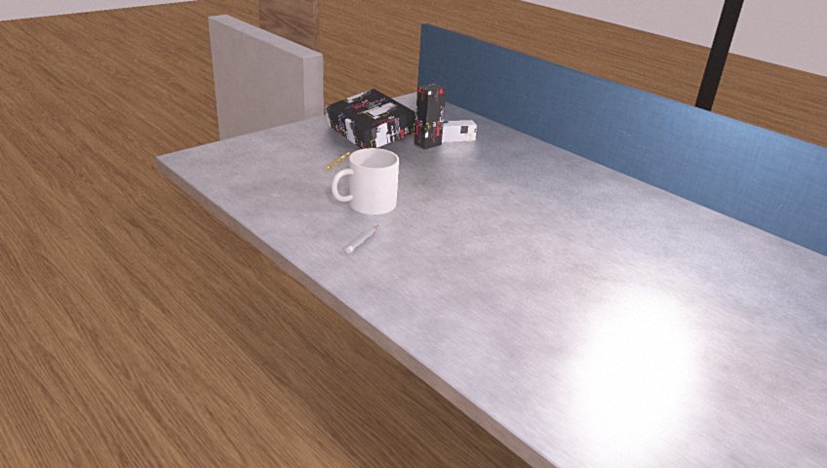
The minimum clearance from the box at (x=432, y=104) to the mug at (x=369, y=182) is 22.8 centimetres.
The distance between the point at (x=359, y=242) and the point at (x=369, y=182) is 12.1 centimetres.
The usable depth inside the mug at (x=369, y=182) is 8.2 centimetres.
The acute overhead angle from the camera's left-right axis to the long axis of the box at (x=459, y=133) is 15 degrees.
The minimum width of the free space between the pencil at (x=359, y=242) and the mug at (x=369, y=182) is 4.8 centimetres.
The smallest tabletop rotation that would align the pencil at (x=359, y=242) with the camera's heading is 26 degrees.
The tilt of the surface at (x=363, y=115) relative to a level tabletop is 10 degrees.
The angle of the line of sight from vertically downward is 59 degrees.
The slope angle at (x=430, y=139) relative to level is 90 degrees.
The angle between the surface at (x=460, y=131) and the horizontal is 88 degrees.
